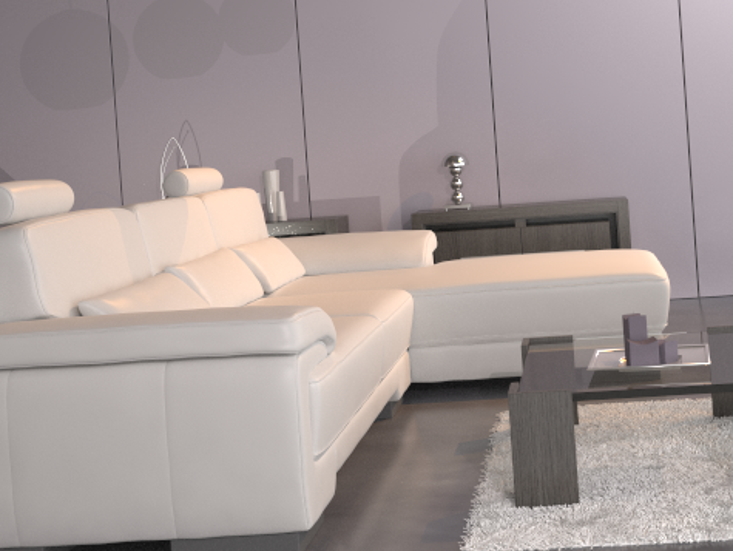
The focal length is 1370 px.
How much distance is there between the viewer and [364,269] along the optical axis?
17.7ft

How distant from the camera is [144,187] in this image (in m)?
7.38

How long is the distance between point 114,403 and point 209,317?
269 mm

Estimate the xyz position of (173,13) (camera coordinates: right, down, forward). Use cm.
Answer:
(-101, -139, 726)

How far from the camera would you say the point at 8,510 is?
3115 millimetres

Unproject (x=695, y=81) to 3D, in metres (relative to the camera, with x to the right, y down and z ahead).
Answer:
(1.69, -1.00, 6.88)

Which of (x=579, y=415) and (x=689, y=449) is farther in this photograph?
(x=579, y=415)

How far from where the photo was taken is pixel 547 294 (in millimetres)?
4689

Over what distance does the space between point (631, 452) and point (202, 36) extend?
4.28 metres

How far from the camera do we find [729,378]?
3.22 metres

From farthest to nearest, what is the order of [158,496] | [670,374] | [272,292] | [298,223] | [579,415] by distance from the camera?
[298,223] → [272,292] → [579,415] → [670,374] → [158,496]

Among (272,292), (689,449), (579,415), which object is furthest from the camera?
(272,292)

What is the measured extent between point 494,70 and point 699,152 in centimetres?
115

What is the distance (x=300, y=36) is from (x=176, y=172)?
2.40 metres

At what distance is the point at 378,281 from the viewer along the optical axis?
491cm

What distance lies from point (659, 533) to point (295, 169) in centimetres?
455

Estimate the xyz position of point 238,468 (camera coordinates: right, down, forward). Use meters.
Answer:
(-0.27, 0.41, 3.02)

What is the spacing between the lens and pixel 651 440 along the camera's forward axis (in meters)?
3.80

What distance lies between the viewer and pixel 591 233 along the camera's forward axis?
6625 mm

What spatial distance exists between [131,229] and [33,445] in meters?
1.07

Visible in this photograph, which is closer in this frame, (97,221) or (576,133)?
(97,221)

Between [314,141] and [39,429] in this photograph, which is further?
[314,141]

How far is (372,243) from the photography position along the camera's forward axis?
216 inches
